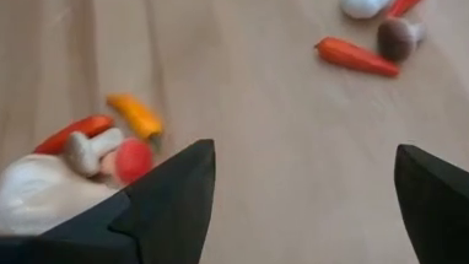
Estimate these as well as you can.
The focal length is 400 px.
The sideways direction that takes the gripper toward the mushroom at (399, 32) is right.
For it to be horizontally centred in the picture, the orange carrot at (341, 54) would have to travel to the left.
